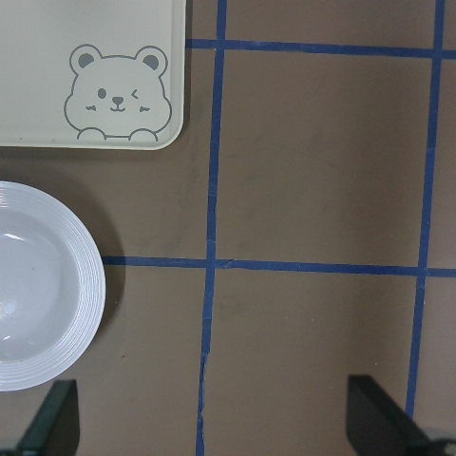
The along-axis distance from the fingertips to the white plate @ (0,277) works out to 13 inches.
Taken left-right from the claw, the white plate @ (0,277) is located 8 inches to the left.
